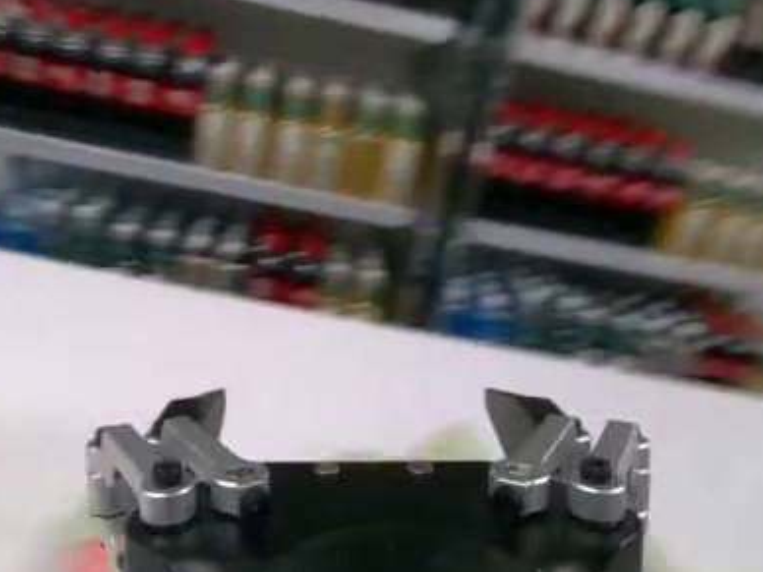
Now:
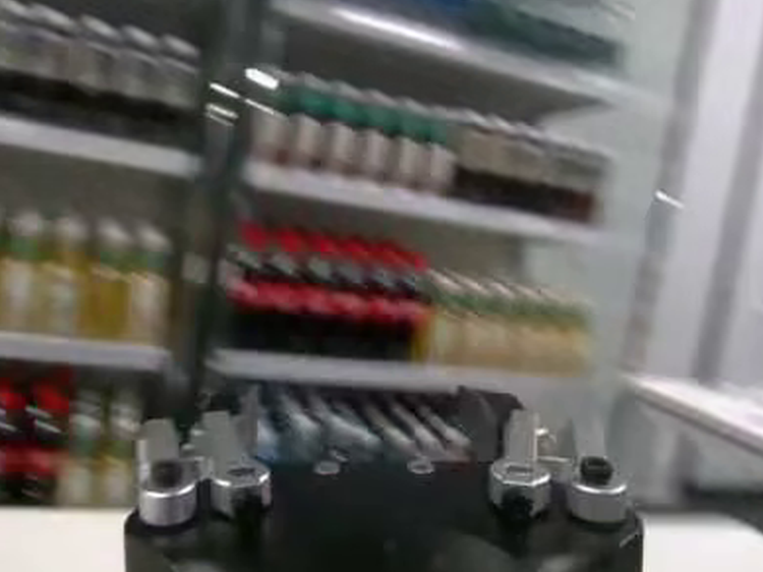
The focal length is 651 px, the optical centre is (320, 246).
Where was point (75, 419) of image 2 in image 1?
[329, 263]
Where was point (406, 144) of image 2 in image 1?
[681, 16]
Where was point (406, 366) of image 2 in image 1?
[645, 253]
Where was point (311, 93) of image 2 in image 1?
out of view
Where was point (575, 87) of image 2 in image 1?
out of view
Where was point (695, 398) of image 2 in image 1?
out of view
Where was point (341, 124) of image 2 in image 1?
out of view
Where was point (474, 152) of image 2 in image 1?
out of view
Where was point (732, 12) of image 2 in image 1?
out of view
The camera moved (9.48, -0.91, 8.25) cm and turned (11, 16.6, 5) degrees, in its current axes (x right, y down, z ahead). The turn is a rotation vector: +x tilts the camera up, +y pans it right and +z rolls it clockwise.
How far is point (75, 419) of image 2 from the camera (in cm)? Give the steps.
Same point in image 1: (329, 263)
Lens distortion: small
With the camera's turn undone = (329, 263) rotated by (-11, -16.6, -5) degrees = (140, 402)
Disparity in x = 140 - 75 = 65 px
Pixels from centre = 140 - 320 = -180 px
Depth = (focal length × move right - pixels from centre × move ahead) / disparity = (651 × 9.48 - (-180) × 8.25) / 65 = (6171.48 - (-1485)) / 65 = 7656.48 / 65 = 117.8 cm
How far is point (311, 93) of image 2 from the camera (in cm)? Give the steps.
Same point in image 1: out of view, so can't triangulate
Depth ≈ 126.5 cm
